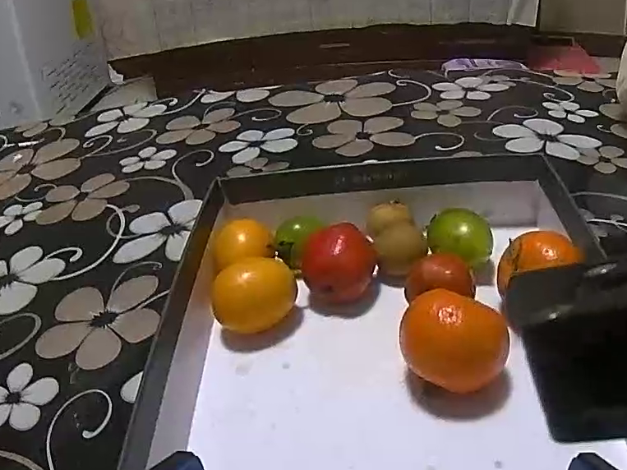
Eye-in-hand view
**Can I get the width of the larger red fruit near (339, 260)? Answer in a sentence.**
It's about 3.4 cm across.

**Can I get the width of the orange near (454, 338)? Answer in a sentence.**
It's about 4.1 cm across.

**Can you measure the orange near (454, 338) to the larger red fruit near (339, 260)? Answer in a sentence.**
It's about 7.6 cm.

